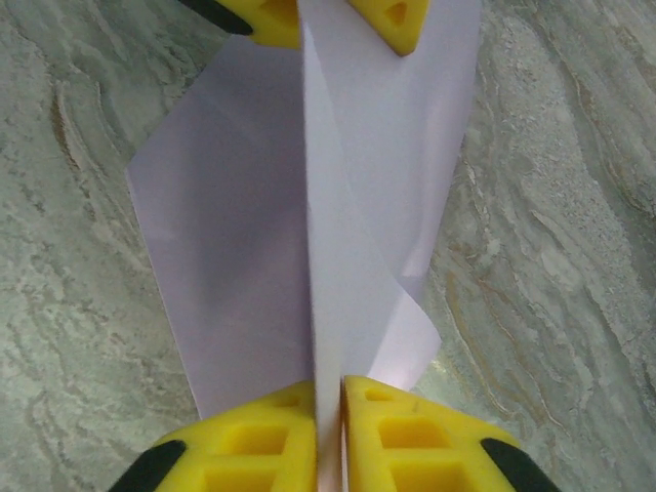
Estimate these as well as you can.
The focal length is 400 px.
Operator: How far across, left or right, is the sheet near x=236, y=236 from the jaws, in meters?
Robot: left by 0.028 m
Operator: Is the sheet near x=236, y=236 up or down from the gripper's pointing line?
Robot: up
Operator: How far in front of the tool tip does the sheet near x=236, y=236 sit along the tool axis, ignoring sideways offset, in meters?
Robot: ~0.037 m
